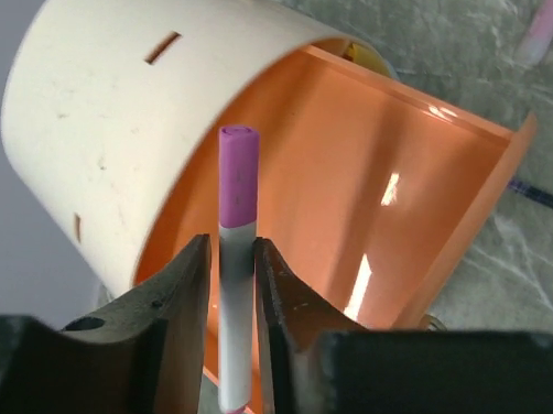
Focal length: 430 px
**So how far away from us is pixel (486, 226) in this picture?**
Roughly 37 centimetres.

**So how far away from us is pixel (552, 107) in this picture?**
Roughly 34 centimetres.

**So how far away from us is pixel (500, 129) in this picture?**
Roughly 18 centimetres.

**So how far away from us is pixel (191, 71) in this picture?**
Roughly 20 centimetres.

**So how far away from us is pixel (181, 313) in this picture?**
Roughly 10 centimetres.

**So how far away from us is pixel (117, 249) in this picture?**
Roughly 22 centimetres.

